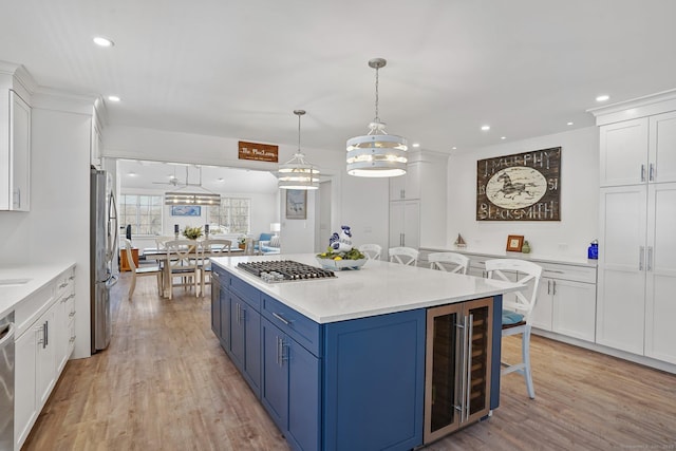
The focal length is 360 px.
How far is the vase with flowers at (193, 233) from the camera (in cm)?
652.7
